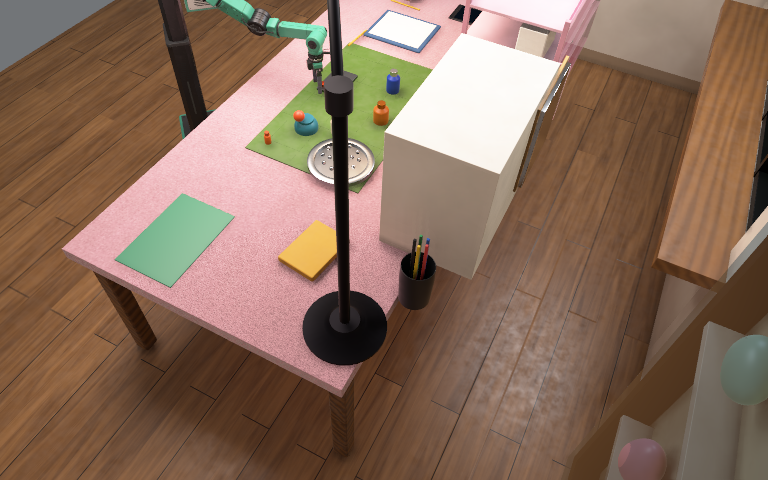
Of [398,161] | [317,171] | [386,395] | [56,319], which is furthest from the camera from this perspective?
[56,319]

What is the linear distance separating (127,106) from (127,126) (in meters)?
0.20

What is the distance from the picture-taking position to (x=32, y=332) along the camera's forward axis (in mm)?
2735

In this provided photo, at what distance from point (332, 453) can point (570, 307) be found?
1374mm

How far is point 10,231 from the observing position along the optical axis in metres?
3.10

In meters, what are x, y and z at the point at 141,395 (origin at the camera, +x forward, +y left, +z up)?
(2.564, 1.065, -0.683)

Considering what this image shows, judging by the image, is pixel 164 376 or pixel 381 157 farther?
pixel 164 376

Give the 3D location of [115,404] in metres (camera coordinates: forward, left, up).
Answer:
(2.534, 1.166, -0.714)

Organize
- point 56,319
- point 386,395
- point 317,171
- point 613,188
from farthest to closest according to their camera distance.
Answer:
point 613,188 > point 56,319 > point 386,395 > point 317,171

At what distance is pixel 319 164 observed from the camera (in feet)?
7.84

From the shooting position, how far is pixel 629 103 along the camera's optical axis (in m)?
4.00

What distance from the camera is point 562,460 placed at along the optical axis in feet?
8.06

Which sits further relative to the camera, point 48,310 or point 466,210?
point 48,310

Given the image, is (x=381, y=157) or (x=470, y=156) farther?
(x=381, y=157)

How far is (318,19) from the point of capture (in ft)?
10.14

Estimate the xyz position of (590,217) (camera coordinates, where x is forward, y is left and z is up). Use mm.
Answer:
(3327, -1177, 128)

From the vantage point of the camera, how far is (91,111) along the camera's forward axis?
3.73 metres

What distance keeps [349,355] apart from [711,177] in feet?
5.54

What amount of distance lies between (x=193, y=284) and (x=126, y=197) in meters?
0.52

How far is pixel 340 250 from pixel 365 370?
1.24 m

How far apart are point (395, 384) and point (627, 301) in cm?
128.1

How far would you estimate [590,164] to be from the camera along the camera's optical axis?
360.2 centimetres

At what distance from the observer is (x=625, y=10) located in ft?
12.86
